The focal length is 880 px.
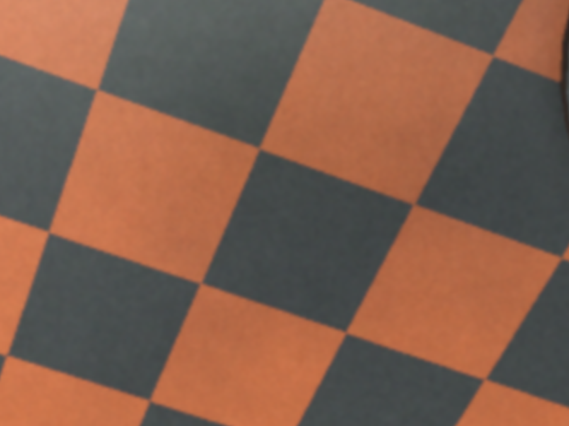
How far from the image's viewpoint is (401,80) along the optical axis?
0.16m

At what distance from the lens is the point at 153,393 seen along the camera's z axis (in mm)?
188

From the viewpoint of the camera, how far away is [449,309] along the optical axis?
0.592 ft

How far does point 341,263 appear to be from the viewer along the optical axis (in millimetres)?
175

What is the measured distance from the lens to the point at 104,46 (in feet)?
0.50

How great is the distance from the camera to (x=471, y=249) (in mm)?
174

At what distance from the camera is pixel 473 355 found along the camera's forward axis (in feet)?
0.61
